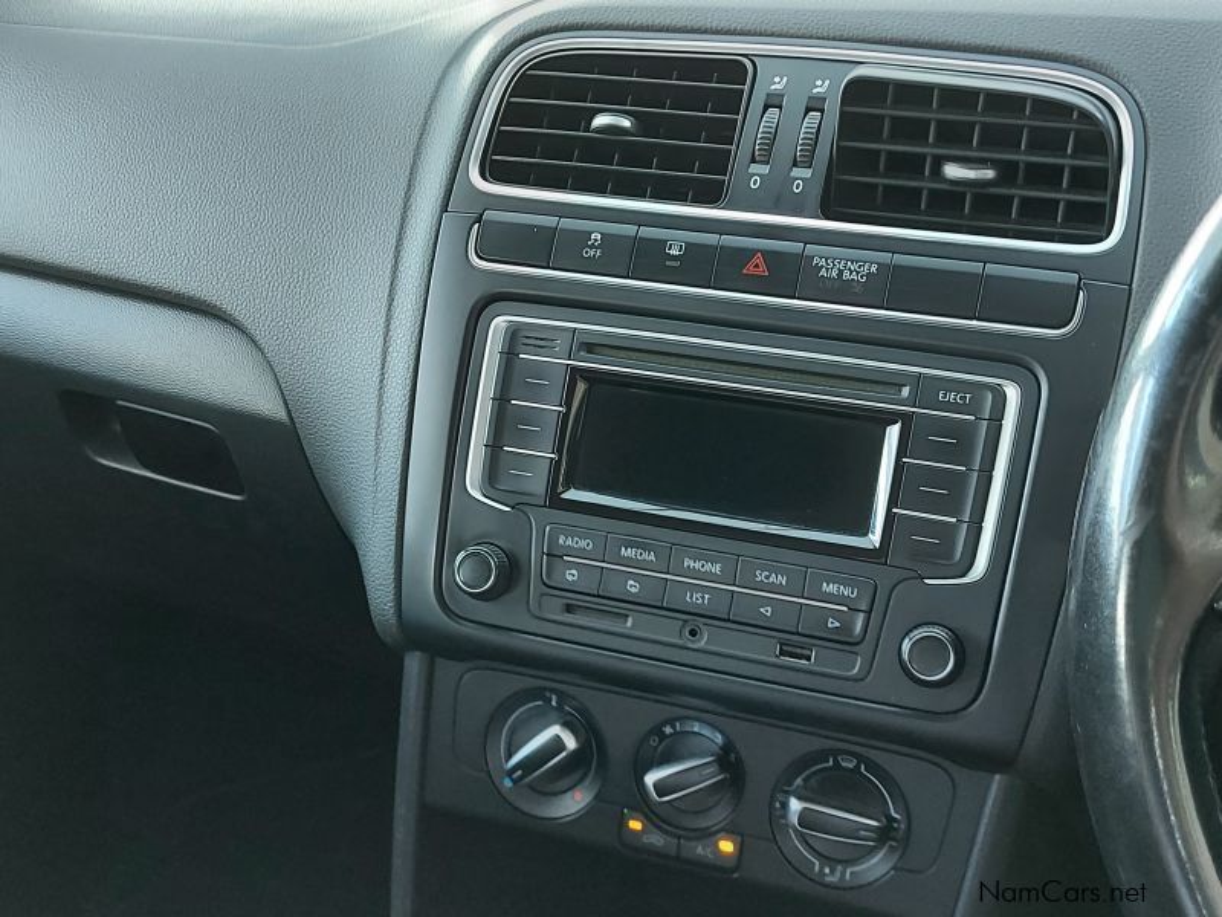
The distance from the camera to the car radio head unit at pixel (732, 492) is 0.873 m.
Taking its longest dimension, the dashboard air vent at pixel (975, 159) measures about 0.103 m.
The overall length of the radio display screen at pixel (729, 459) works out to 0.121 m.
Physically, the cd slot at pixel (750, 367) is about 0.126 m in length.
In real life, the silver trim ring at pixel (821, 54) is about 0.241 m long.
A string stretched from the radio display screen at pixel (729, 459) to the car radio head unit at pixel (732, 492) would measure 0.013 m.
In the real world, the longest dimension of the car radio head unit at pixel (732, 492) is about 0.207 m.
